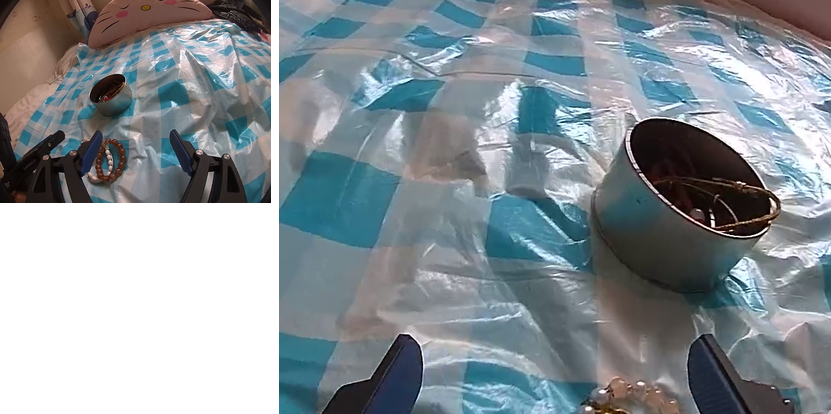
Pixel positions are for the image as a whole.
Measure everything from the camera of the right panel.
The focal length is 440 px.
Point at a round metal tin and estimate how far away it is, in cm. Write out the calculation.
Pixel: (663, 234)
Edge pixels: (613, 160), (745, 255)
Size in the image = sqrt((745 - 613)^2 + (255 - 160)^2) = 163 px
Real size ≈ 8.7 cm
Distance from the camera = focal length * real size / size in the image = 440 * 8.7 / 163 = 23.5 cm
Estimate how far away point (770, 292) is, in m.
0.248
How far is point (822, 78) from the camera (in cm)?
59.8
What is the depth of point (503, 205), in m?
0.235
